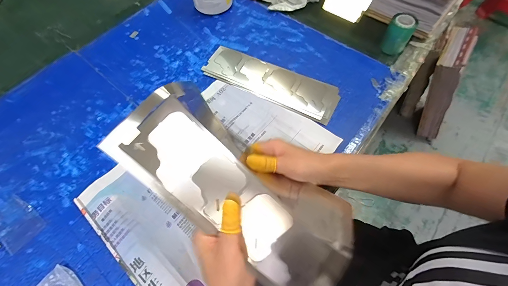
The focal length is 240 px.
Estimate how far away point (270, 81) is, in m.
0.49
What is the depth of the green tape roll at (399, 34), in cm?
50.0
